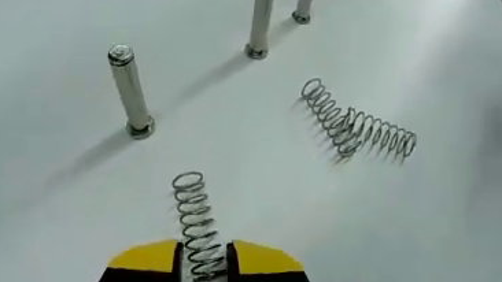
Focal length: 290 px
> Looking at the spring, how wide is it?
Probably around 1.7 cm.
